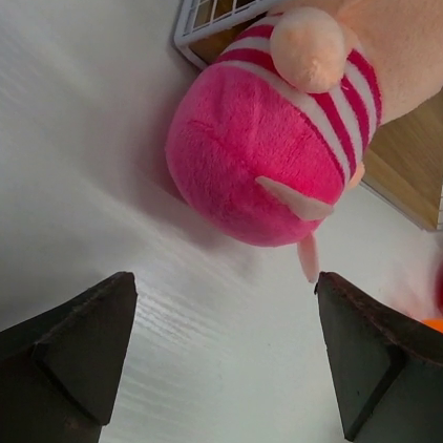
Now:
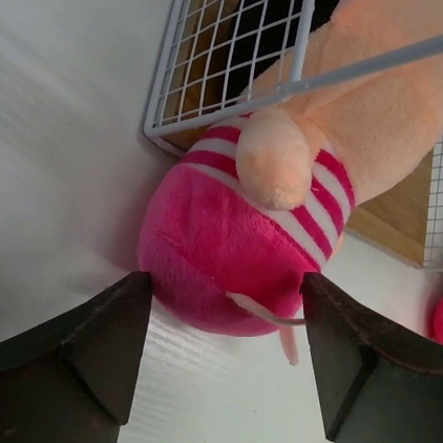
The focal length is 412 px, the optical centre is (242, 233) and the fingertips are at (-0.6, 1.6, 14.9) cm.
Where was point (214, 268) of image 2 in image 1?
[245, 152]
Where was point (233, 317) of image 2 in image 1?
[260, 207]
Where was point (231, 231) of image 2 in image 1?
[263, 118]
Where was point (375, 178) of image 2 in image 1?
[404, 87]
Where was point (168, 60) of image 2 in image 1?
out of view
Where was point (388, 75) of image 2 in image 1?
out of view
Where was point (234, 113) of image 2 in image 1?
[270, 5]
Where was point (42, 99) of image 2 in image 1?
[71, 6]
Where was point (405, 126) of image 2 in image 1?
[439, 26]
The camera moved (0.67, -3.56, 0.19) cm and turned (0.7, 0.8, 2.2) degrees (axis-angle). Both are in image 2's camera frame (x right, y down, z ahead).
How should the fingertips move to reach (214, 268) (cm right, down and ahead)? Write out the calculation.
Same point in image 1: (245, 152)
Lens distortion: small
Corrected for the turn = (245, 152) rotated by (-0.7, -0.8, -2.2) degrees = (236, 157)
Disparity in y = 157 - 268 = -111 px
Pixels from centre = 157 - 233 = -76 px
Depth = (focal length * move down - pixels from centre * move ahead) / disparity = (412 * (-3.56) - (-76) * 0.19) / (-111) = (-1466.72 - (-14.44)) / (-111) = -1452.28 / (-111) = 13.1 cm
Right of the camera = (x - centre x) * depth / focal length = (214 - 242) * 13.1 / 412 = -0.9 cm
Down from the camera = (y - centre y) * depth / focal length = (268 - 233) * 13.1 / 412 = 1.1 cm
From the fingertips = (right, down, depth) - fingertips = (-0.9, 1.1, 13.1) - (-0.6, 1.6, 14.9) = (-0.3, -0.5, -1.8) cm
Would closing now pinch that exact spot? maybe
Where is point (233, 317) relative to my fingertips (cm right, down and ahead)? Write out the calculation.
Same point in image 1: (260, 207)
Lens distortion: small
Corrected for the turn = (260, 207) rotated by (-0.7, -0.8, -2.2) degrees = (253, 211)
Disparity in y = 211 - 317 = -106 px
Pixels from centre = 211 - 233 = -22 px
Depth = (focal length * move down - pixels from centre * move ahead) / disparity = (412 * (-3.56) - (-22) * 0.19) / (-106) = (-1466.72 - (-4.18)) / (-106) = -1462.54 / (-106) = 13.8 cm
Right of the camera = (x - centre x) * depth / focal length = (233 - 242) * 13.8 / 412 = -0.3 cm
Down from the camera = (y - centre y) * depth / focal length = (317 - 233) * 13.8 / 412 = 2.8 cm
From the fingertips = (right, down, depth) - fingertips = (-0.3, 2.8, 13.8) - (-0.6, 1.6, 14.9) = (0.3, 1.2, -1.1) cm
Would closing now pinch that exact spot? yes
